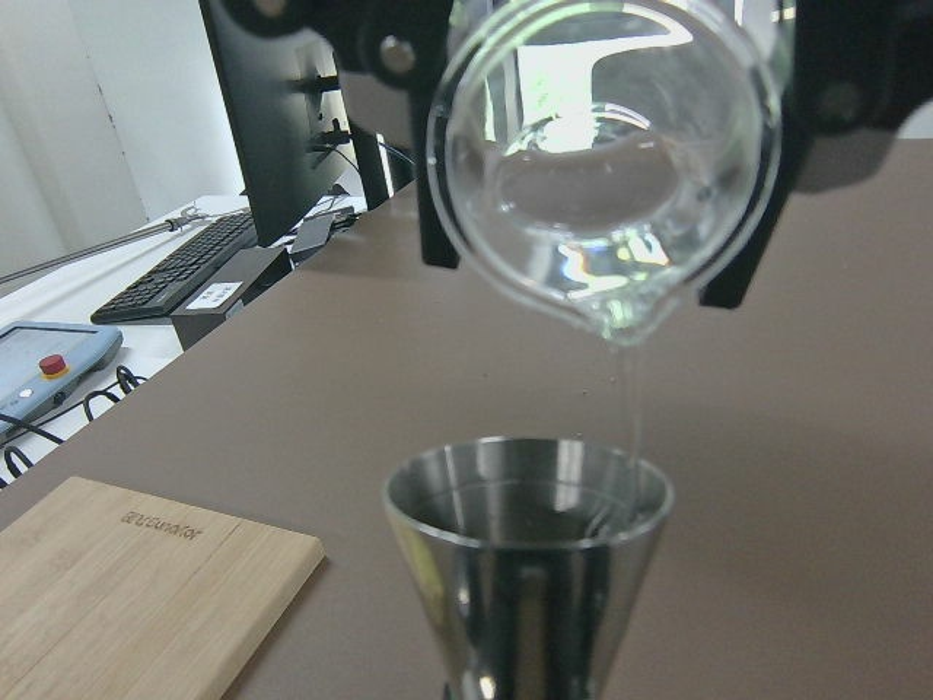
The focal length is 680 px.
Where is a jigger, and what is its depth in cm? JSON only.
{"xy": [493, 557], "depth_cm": 9.1}
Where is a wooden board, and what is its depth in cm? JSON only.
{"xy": [137, 594], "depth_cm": 42.3}
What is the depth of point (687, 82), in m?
0.103
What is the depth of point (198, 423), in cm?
61.4
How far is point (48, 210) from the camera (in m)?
2.295
